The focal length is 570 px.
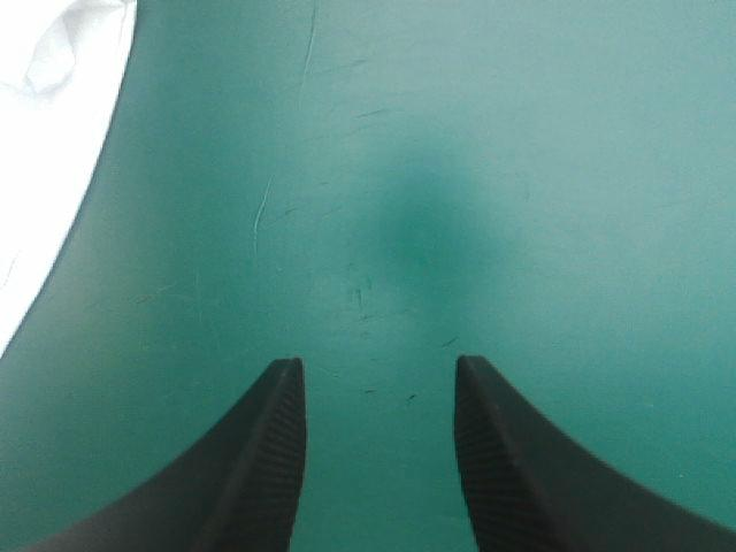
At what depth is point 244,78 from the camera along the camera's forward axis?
0.787ft

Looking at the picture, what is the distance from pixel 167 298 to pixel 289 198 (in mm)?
73

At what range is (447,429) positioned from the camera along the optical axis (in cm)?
25.6

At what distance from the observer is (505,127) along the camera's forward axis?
23.5 cm

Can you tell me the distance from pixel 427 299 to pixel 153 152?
0.443 feet

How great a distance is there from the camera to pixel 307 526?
269mm

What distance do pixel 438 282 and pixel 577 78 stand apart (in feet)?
0.328

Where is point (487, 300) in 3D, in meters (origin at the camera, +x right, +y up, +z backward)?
(0.052, -0.022, -0.246)

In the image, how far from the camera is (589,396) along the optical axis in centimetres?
24.8

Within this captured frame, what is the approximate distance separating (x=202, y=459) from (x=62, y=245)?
0.210 meters

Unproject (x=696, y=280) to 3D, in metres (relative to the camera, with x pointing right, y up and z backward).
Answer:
(0.137, -0.013, -0.238)

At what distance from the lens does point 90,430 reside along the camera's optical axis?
0.270 meters

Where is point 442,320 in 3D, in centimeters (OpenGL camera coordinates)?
(3.3, -3.1, -24.9)

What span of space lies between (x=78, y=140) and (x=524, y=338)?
8.26 inches

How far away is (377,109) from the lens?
238 millimetres

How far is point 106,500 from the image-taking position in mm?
275

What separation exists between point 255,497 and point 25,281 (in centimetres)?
22.6

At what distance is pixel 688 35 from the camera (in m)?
0.224
